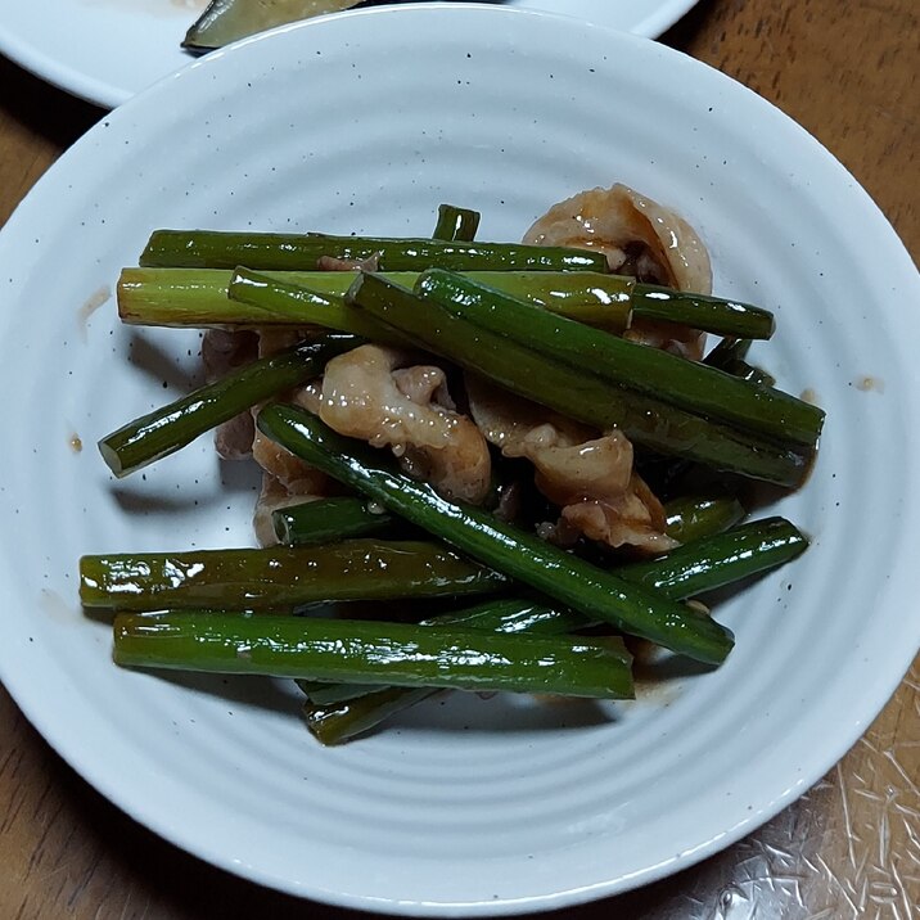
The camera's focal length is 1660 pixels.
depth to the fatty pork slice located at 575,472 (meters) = 0.319
